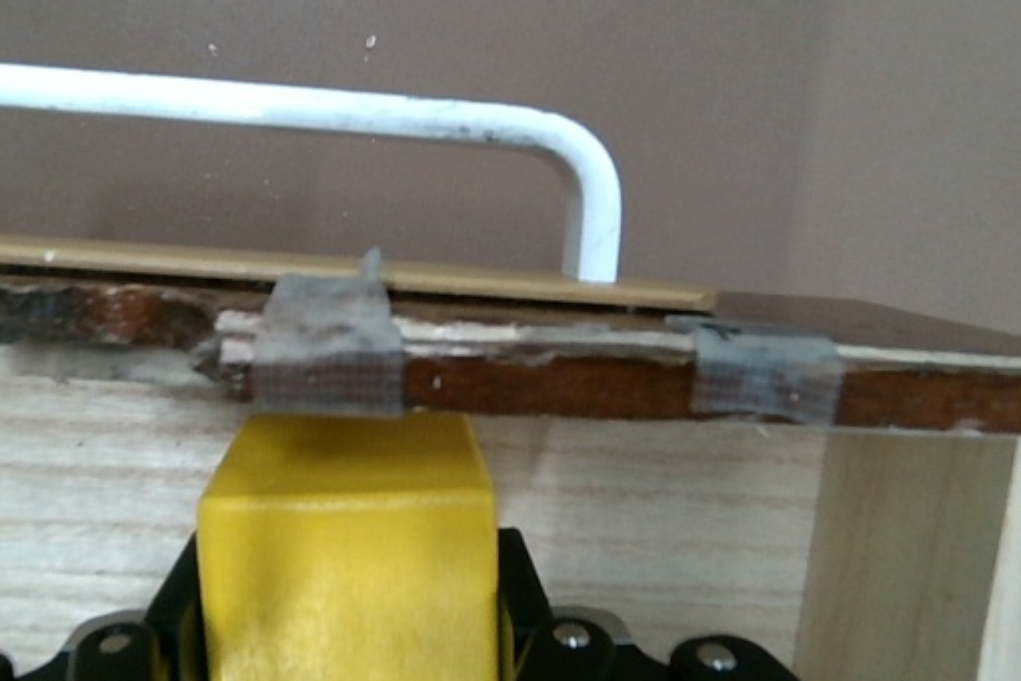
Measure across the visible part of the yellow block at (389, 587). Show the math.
True size ≈ 4.8 cm
Edges: (203, 589), (495, 586)
Apparent size = √((495 - 203)² + (589 - 586)²) = 292 px
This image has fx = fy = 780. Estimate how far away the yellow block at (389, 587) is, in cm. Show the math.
Distance from the camera = focal length · true size / apparent size = 780 · 4.8 / 292 = 12.8 cm
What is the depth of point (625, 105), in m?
0.275
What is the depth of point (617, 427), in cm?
17.2
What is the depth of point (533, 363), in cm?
10.2
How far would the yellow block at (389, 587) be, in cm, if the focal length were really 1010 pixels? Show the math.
Distance from the camera = focal length · true size / apparent size = 1010 · 4.8 / 292 = 16.6 cm
